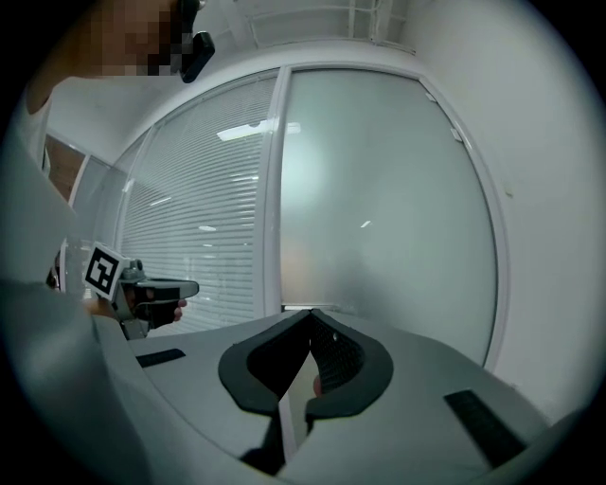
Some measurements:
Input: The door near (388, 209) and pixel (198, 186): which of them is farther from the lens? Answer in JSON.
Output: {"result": "pixel (198, 186)"}
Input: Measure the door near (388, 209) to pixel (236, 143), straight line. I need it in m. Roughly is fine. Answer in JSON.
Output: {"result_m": 0.61}
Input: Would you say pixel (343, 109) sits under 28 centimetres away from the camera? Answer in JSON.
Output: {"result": false}
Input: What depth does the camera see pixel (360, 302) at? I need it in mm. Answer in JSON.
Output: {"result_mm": 371}
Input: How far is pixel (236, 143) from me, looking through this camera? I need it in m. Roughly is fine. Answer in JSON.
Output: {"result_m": 0.48}
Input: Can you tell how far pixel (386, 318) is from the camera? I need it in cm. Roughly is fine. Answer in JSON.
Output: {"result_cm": 35}
